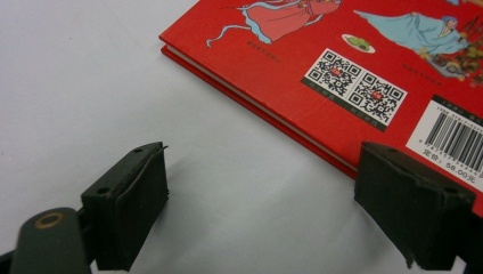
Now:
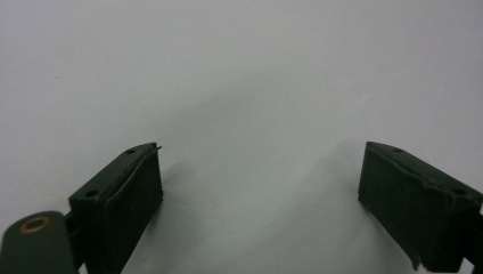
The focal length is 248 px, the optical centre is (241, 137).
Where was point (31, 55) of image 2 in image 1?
[44, 17]
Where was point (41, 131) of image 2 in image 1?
[62, 86]
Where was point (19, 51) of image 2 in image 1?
[33, 13]
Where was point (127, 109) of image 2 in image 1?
[140, 67]
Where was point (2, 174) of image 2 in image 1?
[31, 122]
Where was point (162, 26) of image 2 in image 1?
out of view
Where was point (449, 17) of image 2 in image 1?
out of view
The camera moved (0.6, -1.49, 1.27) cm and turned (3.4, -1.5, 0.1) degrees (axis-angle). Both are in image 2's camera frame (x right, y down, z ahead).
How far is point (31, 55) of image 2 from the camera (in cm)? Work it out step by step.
In image 1: (44, 17)
Lens distortion: small
Corrected for the turn = (44, 17) rotated by (-3.4, 1.5, -0.1) degrees = (59, 37)
Shift in x = 59 − 31 = 28 px
Pixels from centre = 59 − 241 = -182 px
Depth = (focal length × move right − pixels from centre × move ahead) ÷ shift = (248 × 0.6 − (-182) × 1.27) ÷ 28 = (148.8 − (-231.14)) ÷ 28 = 379.94 ÷ 28 = 13.6 cm
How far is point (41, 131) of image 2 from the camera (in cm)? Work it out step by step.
In image 1: (62, 86)
Lens distortion: small
Corrected for the turn = (62, 86) rotated by (-3.4, 1.5, -0.1) degrees = (73, 102)
Shift in x = 73 − 41 = 32 px
Pixels from centre = 73 − 241 = -168 px
Depth = (focal length × move right − pixels from centre × move ahead) ÷ shift = (248 × 0.6 − (-168) × 1.27) ÷ 32 = (148.8 − (-213.36)) ÷ 32 = 362.16 ÷ 32 = 11.3 cm
